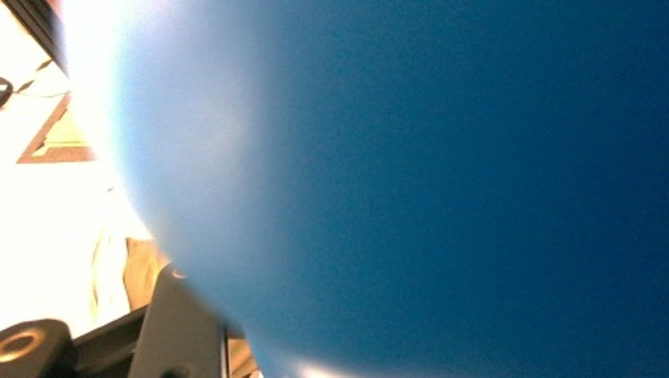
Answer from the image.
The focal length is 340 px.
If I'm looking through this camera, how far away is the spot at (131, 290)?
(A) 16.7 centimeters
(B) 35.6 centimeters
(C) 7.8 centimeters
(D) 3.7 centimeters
(B) 35.6 centimeters
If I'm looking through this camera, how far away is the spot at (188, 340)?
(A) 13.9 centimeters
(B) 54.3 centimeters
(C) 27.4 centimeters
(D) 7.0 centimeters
(D) 7.0 centimeters
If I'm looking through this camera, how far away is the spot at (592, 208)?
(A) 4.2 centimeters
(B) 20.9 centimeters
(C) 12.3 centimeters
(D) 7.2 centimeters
(A) 4.2 centimeters
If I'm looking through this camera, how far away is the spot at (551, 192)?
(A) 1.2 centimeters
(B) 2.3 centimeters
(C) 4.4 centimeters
(C) 4.4 centimeters
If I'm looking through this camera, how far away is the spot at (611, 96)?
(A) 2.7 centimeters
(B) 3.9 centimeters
(B) 3.9 centimeters
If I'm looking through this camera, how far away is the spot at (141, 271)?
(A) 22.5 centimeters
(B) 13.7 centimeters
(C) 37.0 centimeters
(C) 37.0 centimeters
